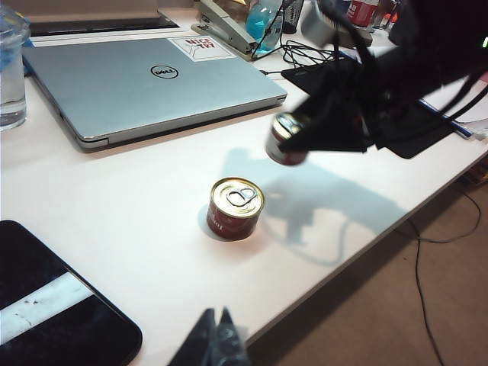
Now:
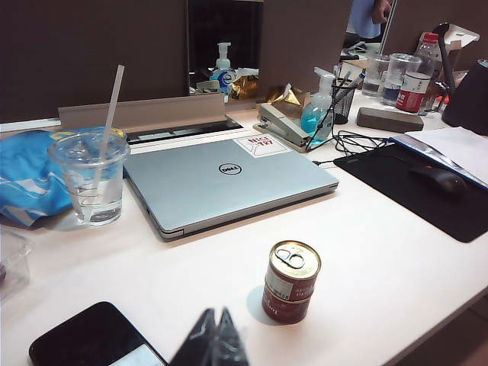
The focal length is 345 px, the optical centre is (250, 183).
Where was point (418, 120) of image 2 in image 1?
[368, 35]
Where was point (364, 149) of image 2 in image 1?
[312, 62]
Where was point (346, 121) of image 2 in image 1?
[294, 31]
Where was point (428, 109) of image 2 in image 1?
[376, 26]
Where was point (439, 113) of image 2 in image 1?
[386, 32]
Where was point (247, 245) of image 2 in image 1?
[186, 159]
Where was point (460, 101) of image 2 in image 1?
[408, 19]
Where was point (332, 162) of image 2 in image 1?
[280, 73]
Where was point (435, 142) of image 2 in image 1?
hidden
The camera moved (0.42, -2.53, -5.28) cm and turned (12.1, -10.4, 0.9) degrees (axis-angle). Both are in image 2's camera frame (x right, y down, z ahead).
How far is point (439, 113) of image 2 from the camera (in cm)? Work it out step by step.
Same point in image 1: (386, 32)
Lens distortion: small
Without the rotation = (386, 32) rotated by (-12.1, 10.4, -0.9) degrees = (450, 101)
Disparity in y = 101 − 113 = -12 px
Pixels from centre = 101 − 183 = -82 px
Depth = (focal length × move down − pixels from centre × move ahead) / disparity = (345 × (-2.53) − (-82) × (-5.28)) / (-12) = (-872.85 − 432.96) / (-12) = -1305.81 / (-12) = 108.8 cm
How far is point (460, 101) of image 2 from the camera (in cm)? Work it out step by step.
Same point in image 1: (408, 19)
Lens distortion: small
Without the rotation = (408, 19) rotated by (-12.1, 10.4, -0.9) degrees = (473, 87)
Disparity in y = 87 − 101 = -14 px
Pixels from centre = 87 − 183 = -96 px
Depth = (focal length × move down − pixels from centre × move ahead) / disparity = (345 × (-2.53) − (-96) × (-5.28)) / (-14) = (-872.85 − 506.88) / (-14) = -1379.73 / (-14) = 98.6 cm
